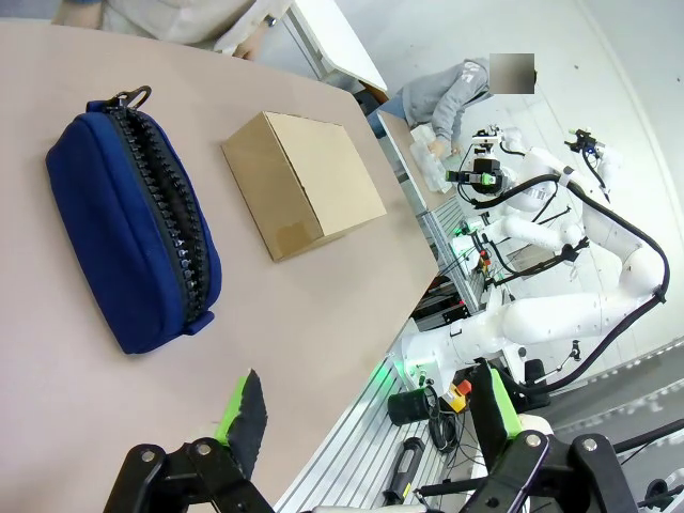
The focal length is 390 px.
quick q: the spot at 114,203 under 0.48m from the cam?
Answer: Yes
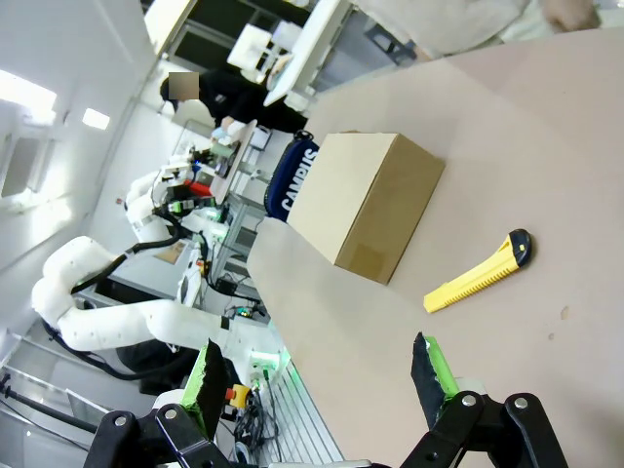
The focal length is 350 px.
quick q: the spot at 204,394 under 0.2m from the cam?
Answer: Yes
